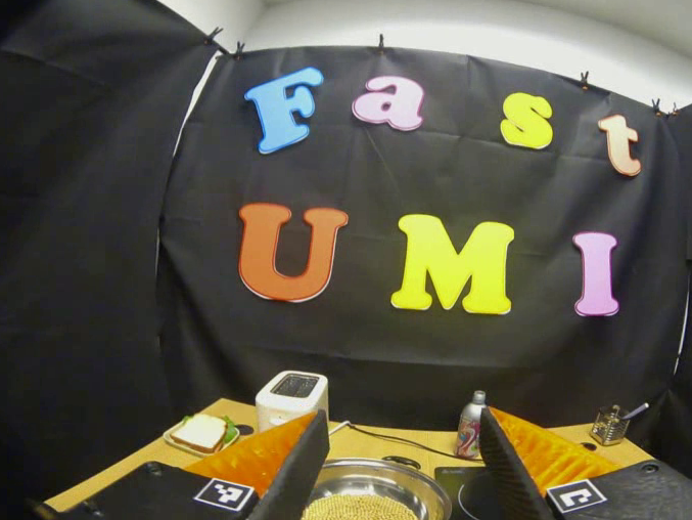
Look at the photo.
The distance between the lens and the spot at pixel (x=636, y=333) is 0.647 m.
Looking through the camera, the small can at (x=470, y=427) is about 0.541 m away.
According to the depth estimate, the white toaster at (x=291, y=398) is 0.576 m from the camera.
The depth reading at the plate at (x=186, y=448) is 0.490 m.
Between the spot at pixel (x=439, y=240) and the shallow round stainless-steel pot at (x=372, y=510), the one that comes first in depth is the shallow round stainless-steel pot at (x=372, y=510).
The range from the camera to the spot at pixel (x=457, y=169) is 0.875 m.
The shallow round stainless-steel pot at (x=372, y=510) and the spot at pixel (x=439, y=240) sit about 0.750 m from each other.
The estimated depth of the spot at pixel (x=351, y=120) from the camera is 0.922 m.
